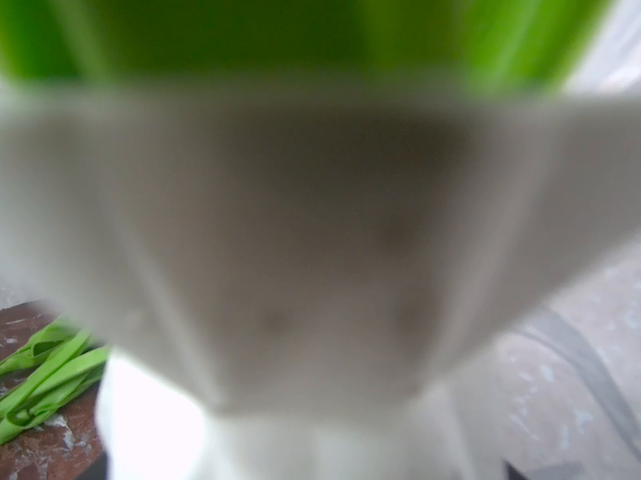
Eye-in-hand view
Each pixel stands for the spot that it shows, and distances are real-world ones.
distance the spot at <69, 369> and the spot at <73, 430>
5.0 centimeters

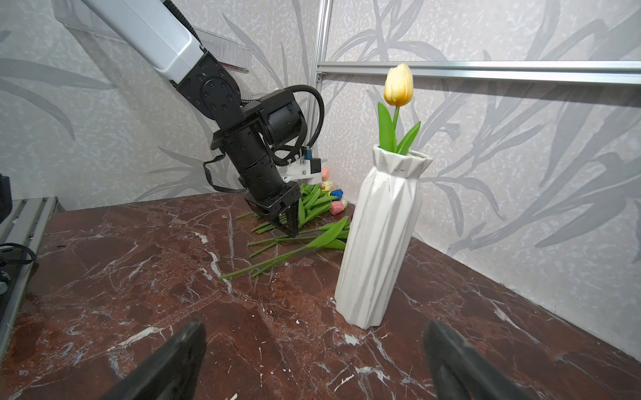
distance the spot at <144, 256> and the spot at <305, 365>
33.0 centimeters

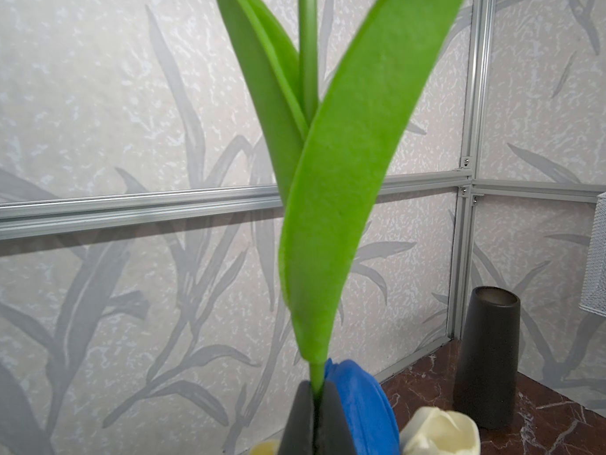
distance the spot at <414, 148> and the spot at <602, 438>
56.4 centimeters

